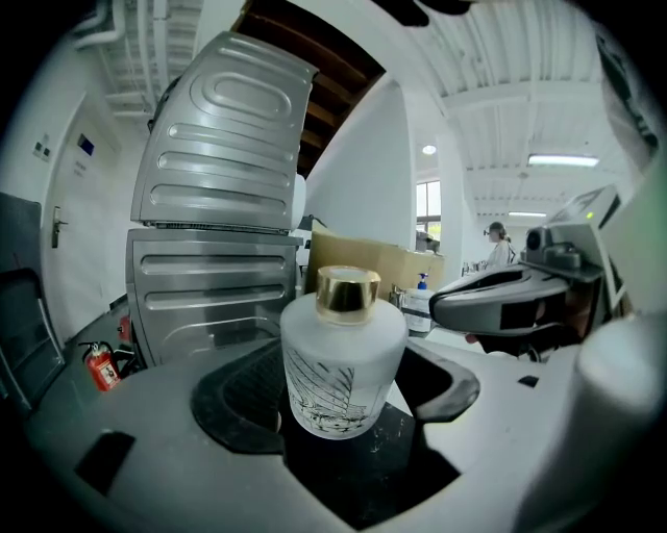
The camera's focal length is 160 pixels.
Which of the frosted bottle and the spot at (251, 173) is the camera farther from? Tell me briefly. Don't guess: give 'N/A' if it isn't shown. the spot at (251, 173)
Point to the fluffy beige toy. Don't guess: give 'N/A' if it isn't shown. N/A
